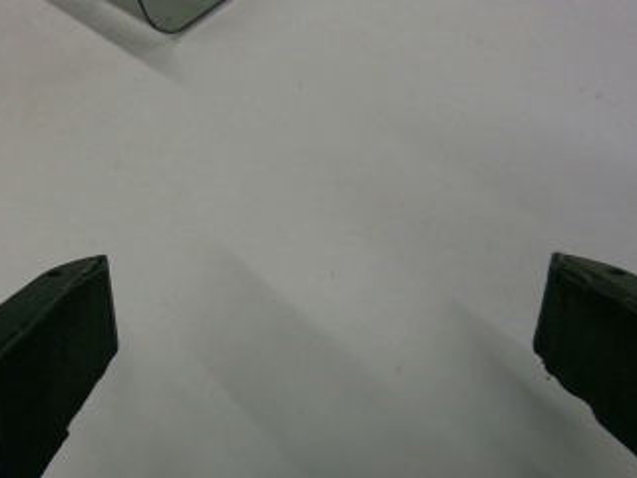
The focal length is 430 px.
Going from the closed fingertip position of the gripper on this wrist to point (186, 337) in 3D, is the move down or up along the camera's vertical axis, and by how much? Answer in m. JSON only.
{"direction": "down", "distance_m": 0.021}

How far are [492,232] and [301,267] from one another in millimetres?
57

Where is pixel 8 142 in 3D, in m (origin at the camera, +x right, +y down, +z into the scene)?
(-0.122, -0.038, 0.160)

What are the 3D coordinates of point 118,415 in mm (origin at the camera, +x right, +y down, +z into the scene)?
(-52, 46, 109)

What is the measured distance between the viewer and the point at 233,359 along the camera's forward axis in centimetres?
11.5

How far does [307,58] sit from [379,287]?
10.2 cm

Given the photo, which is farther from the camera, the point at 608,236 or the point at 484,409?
the point at 608,236

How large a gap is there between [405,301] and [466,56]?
105 mm

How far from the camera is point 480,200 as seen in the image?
0.14 metres

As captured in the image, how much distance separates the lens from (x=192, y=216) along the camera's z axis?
13.9 cm

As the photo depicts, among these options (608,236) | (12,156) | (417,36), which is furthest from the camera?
(417,36)

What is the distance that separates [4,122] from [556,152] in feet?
0.68

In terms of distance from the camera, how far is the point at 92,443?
10.6cm

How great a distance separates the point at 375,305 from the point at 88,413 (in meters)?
0.08

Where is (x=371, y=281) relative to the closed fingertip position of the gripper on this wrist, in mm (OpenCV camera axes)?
(15, 6, 12)

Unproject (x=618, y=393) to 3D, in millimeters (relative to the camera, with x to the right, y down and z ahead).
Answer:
(48, 25, 74)

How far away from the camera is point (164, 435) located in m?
0.11

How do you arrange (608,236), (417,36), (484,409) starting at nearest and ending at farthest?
(484,409) → (608,236) → (417,36)

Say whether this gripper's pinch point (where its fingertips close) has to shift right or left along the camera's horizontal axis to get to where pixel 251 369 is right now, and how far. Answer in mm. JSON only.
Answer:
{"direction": "left", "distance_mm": 17}

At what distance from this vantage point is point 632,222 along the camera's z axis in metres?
0.13

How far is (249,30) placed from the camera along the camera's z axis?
18.6 cm

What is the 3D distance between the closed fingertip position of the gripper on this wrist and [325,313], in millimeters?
17

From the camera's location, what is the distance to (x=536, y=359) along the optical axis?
0.371ft

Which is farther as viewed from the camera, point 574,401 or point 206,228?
point 206,228

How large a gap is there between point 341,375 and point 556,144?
103 mm

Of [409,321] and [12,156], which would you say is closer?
[409,321]

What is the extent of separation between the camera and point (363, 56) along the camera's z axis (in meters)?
0.17
